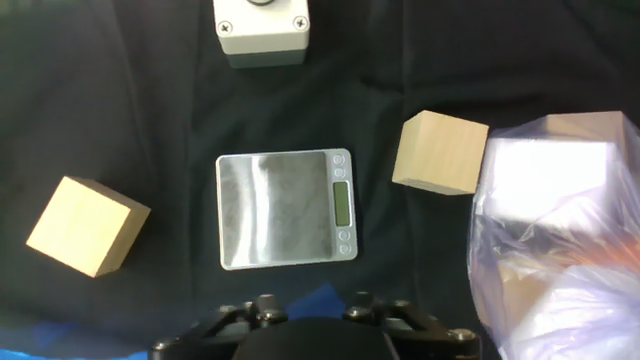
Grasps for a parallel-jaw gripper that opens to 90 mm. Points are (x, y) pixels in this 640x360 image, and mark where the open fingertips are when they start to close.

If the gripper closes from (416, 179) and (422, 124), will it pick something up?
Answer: No

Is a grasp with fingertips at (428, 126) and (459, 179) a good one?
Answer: No

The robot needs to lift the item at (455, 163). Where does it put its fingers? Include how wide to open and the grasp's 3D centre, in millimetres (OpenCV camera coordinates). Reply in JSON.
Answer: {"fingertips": [[420, 199], [455, 113]], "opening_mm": 87, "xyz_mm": [106, -18, 417]}

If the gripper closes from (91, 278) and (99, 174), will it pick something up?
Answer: Yes

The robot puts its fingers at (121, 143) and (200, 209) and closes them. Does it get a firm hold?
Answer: No

